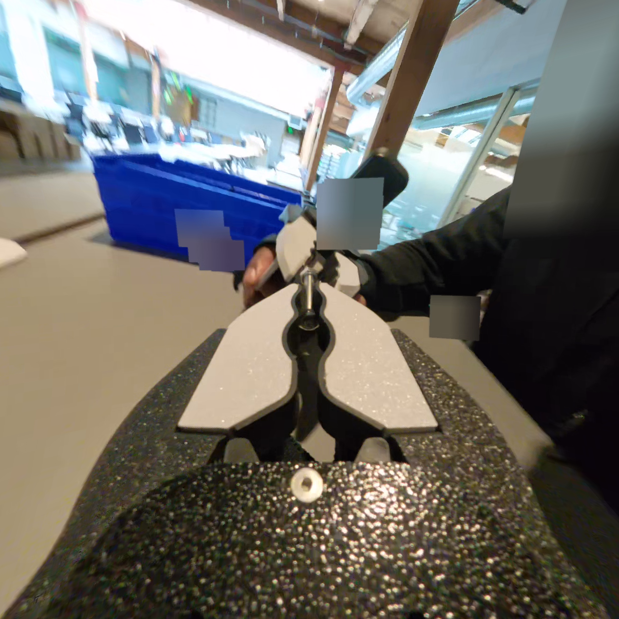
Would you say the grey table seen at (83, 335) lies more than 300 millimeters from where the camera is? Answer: no
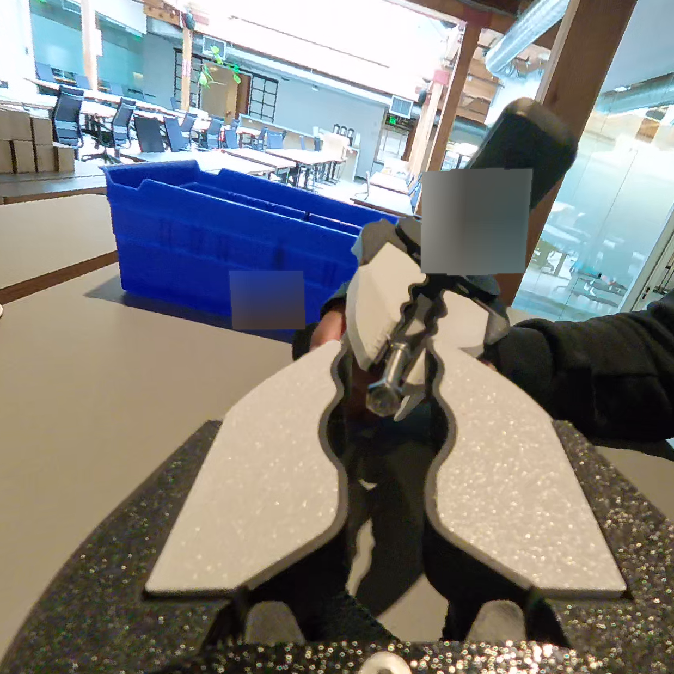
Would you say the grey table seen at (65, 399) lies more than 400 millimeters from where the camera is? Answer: no
